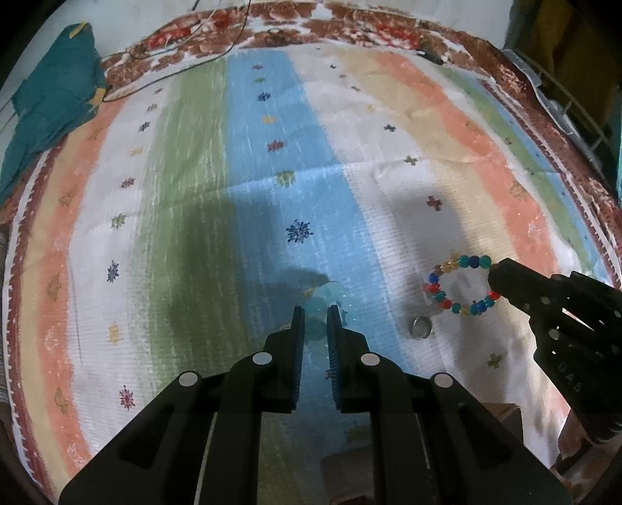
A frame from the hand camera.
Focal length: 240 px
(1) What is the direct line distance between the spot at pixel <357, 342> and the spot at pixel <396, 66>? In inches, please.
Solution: Close to 22 in.
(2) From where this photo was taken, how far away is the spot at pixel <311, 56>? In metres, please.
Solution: Estimated at 0.36 m.
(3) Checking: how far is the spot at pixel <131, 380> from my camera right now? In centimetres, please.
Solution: Around 14 cm.
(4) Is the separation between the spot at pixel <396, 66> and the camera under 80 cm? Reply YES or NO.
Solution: YES
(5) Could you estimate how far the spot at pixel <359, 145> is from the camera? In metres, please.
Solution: 0.25 m, roughly.
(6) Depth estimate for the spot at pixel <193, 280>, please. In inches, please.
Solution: It's about 7 in away.
